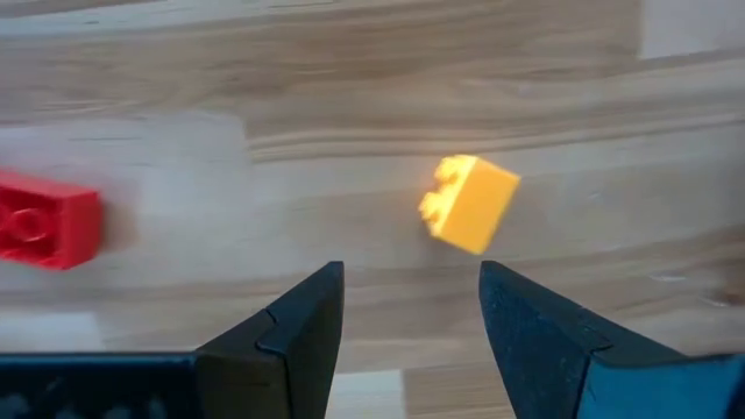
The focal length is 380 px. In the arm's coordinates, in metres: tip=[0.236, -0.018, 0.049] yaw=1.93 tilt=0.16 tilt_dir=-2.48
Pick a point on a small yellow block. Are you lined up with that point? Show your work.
Small yellow block: pixel (468, 204)
Where the gripper would land: (410, 222)
Error right in the image: about 0.020 m
Error up in the image: about 0.014 m
Image right, in the arm's axes = (cos(yaw), sin(yaw)) = (cos(1.93), sin(1.93)) = (-0.352, 0.936)
Image up, in the arm's axes = (-sin(yaw), cos(yaw)) = (-0.936, -0.352)
Move = error right * image right + error up * image up = 0.020 * (-0.352, 0.936) + 0.014 * (-0.936, -0.352) = (-0.020, 0.014) m
Goal = tip + move = (0.236, -0.018) + (-0.020, 0.014) = (0.216, -0.004) m
Length of the move = sqrt((-0.020)^2 + 0.014^2) = 0.024 m
Lined up (within 0.02 m)? 0.024 >= 0.02, so no
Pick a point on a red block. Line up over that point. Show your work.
Red block: pixel (48, 227)
Where the gripper would land: (410, 222)
Error right in the image: about -0.149 m
Error up in the image: about 0.002 m
Image right, in the arm's axes = (cos(yaw), sin(yaw)) = (cos(1.93), sin(1.93)) = (-0.352, 0.936)
Image up, in the arm's axes = (-sin(yaw), cos(yaw)) = (-0.936, -0.352)
Move = error right * image right + error up * image up = -0.149 * (-0.352, 0.936) + 0.002 * (-0.936, -0.352) = (0.051, -0.140) m
Goal = tip + move = (0.236, -0.018) + (0.051, -0.140) = (0.287, -0.158) m
Length of the move = sqrt(0.051^2 + (-0.140)^2) = 0.149 m
Lined up before the move (within 0.02 m)? 0.149 >= 0.02, so no
